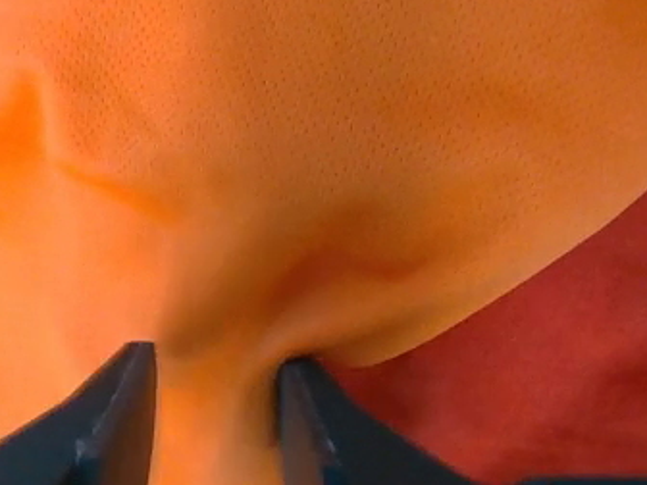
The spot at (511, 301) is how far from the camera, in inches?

Roughly 6.0 in.

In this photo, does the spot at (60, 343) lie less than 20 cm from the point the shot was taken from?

Yes.

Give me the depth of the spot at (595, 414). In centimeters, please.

Roughly 15.0 cm.

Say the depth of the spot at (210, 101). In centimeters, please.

Roughly 12.3 cm.

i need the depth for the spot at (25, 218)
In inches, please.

Roughly 6.3 in.

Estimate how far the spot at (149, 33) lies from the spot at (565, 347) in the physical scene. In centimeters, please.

Roughly 9.7 cm.

